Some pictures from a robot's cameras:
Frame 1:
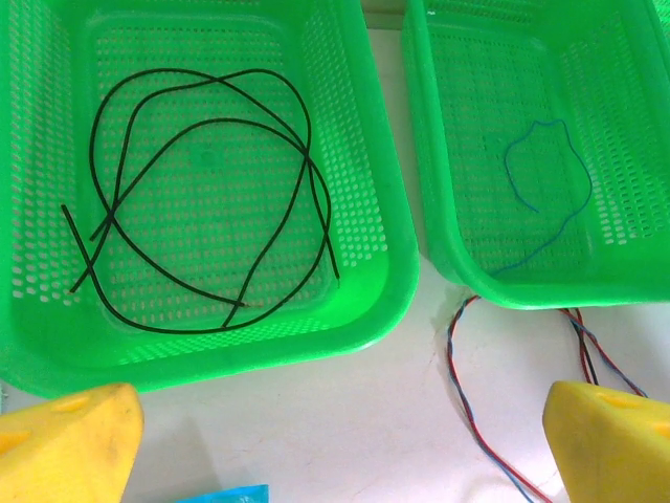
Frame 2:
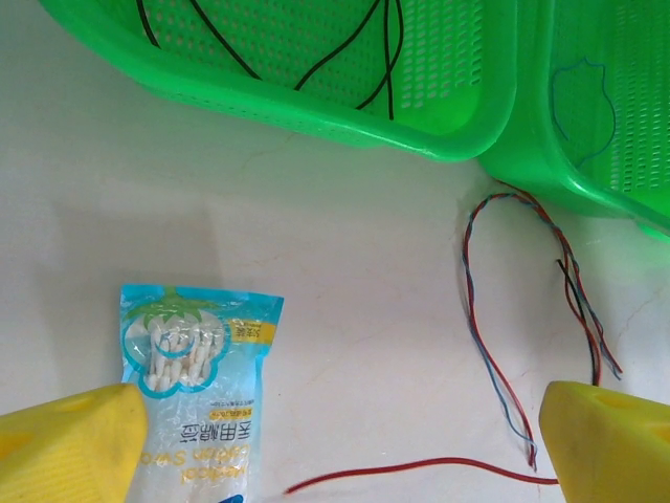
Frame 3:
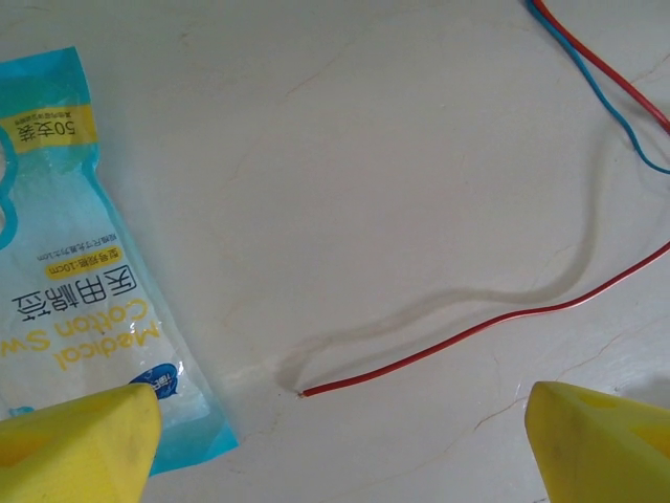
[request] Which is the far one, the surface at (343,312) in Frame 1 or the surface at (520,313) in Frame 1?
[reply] the surface at (520,313) in Frame 1
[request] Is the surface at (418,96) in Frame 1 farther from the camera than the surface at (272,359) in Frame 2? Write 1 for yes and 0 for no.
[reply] 1
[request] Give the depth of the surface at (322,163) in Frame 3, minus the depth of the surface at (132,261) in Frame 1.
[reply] -5.9 inches
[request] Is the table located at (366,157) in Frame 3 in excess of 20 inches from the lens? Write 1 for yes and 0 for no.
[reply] 0
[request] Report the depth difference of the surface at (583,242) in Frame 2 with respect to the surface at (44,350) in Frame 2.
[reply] 9.2 inches
